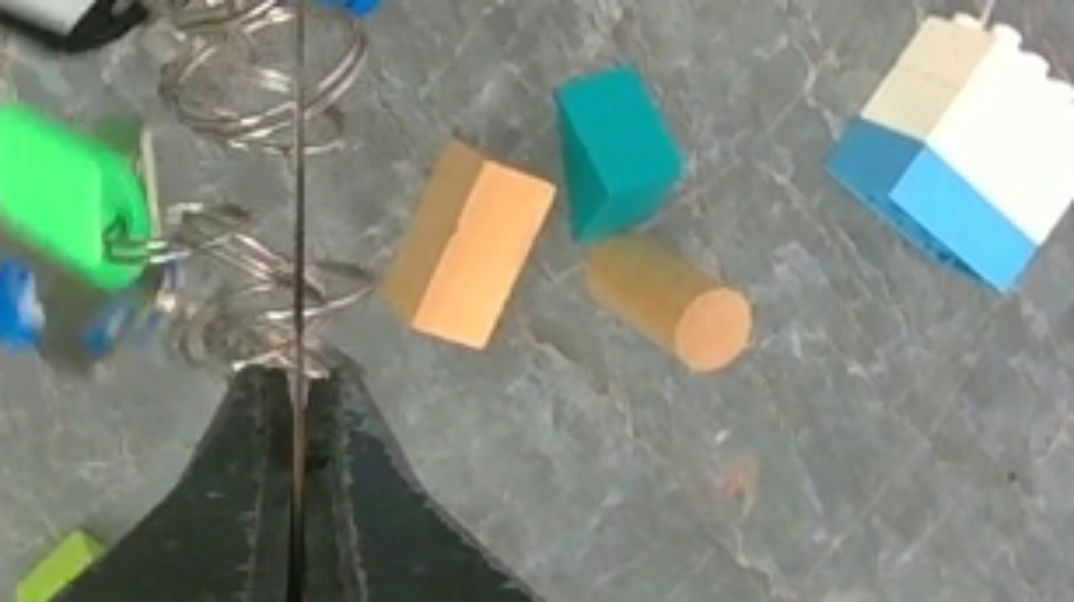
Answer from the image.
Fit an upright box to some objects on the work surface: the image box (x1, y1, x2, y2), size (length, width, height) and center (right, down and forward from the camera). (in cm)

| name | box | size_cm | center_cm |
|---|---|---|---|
| orange wooden block | [381, 140, 556, 350] | [4.9, 2.5, 2.5] | [-2.2, -1.6, 41.6] |
| wooden cylinder | [584, 238, 752, 371] | [2.4, 2.3, 5.0] | [3.4, -0.2, 44.0] |
| teal block | [556, 66, 682, 242] | [4.6, 3.0, 2.0] | [2.2, -4.0, 43.5] |

